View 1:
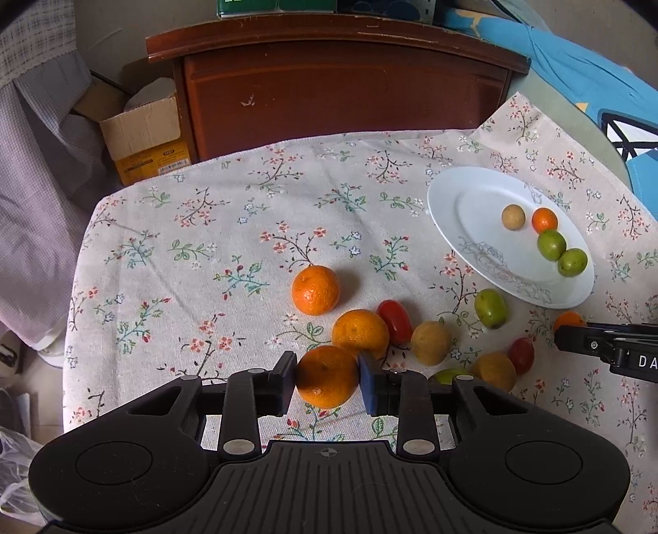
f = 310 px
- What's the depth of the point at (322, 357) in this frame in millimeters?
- About 142 millimetres from the camera.
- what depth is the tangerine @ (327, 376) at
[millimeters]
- 137 millimetres, roughly.
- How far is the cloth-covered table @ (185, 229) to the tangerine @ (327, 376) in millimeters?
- Roughly 202 millimetres.
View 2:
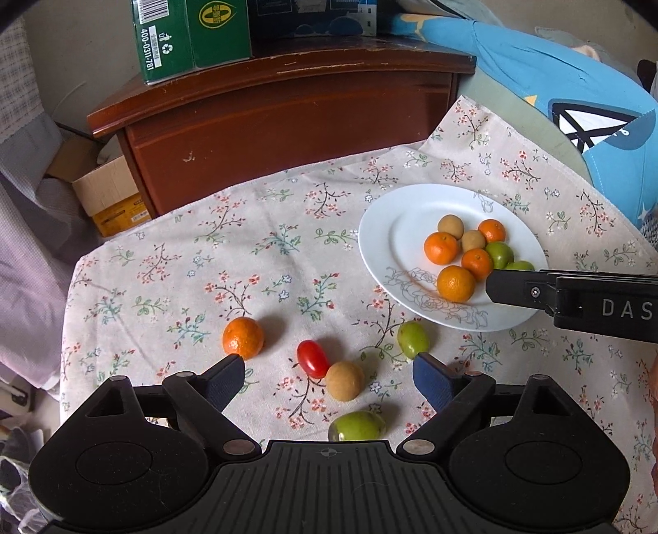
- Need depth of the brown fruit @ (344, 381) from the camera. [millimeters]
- Approximately 201 millimetres.
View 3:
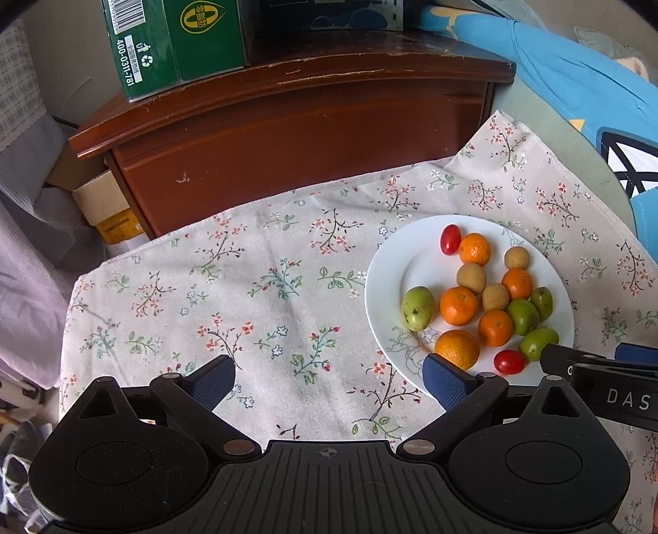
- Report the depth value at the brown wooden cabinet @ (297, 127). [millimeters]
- I'd say 283 millimetres.
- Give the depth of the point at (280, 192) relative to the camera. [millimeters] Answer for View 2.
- About 354 millimetres from the camera.
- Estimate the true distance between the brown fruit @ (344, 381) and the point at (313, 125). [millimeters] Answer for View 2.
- Straight line: 303 millimetres.
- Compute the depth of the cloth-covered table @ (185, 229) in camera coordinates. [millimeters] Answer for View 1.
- 259 millimetres from the camera.
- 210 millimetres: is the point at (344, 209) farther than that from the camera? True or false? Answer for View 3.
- true
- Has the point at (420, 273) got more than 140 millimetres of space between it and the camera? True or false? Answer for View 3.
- true
